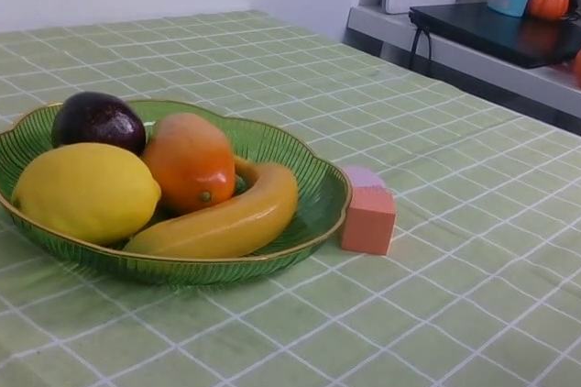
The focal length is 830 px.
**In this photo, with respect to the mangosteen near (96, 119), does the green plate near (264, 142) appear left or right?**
Right.

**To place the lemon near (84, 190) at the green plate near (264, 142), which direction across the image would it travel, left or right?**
Right.

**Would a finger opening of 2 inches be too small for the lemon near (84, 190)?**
Yes.

